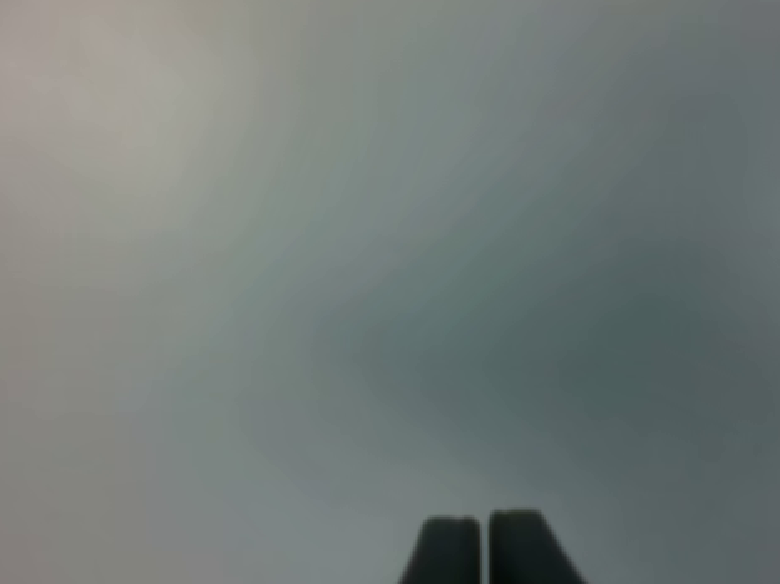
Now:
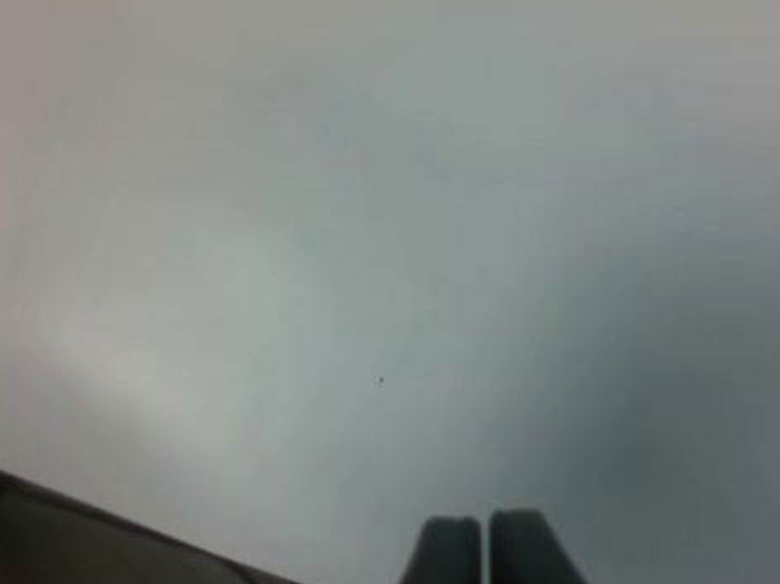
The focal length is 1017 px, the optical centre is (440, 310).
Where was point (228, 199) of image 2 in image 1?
[98, 413]
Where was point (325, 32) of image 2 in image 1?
[249, 262]
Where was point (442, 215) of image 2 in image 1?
[327, 479]
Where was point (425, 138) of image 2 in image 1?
[330, 398]
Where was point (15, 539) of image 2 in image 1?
out of view
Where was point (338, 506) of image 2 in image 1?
out of view
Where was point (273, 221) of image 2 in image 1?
[143, 446]
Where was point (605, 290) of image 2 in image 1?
out of view
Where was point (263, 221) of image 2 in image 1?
[132, 444]
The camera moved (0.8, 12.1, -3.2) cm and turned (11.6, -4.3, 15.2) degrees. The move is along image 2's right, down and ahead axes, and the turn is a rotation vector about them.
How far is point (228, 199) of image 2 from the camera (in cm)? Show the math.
Same point in image 1: (98, 413)
Lens distortion: small
Corrected for the turn = (98, 413) rotated by (-11.6, 4.3, -15.2) degrees = (233, 702)
Shift in y = 702 - 199 = 503 px
Pixels from centre = 702 - 310 = 392 px
Depth = (focal length * move down - pixels from centre * move ahead) / shift = (1017 * 12.1 - 392 * (-3.2)) / 503 = (12305.7 - (-1254.4)) / 503 = 13560.1 / 503 = 27.0 cm
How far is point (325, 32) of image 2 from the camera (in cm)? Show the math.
Same point in image 1: (249, 262)
Lens distortion: small
Corrected for the turn = (249, 262) rotated by (-11.6, 4.3, -15.2) degrees = (346, 509)
Shift in y = 509 - 32 = 477 px
Pixels from centre = 509 - 310 = 199 px
Depth = (focal length * move down - pixels from centre * move ahead) / shift = (1017 * 12.1 - 199 * (-3.2)) / 477 = (12305.7 - (-636.8)) / 477 = 12942.5 / 477 = 27.1 cm
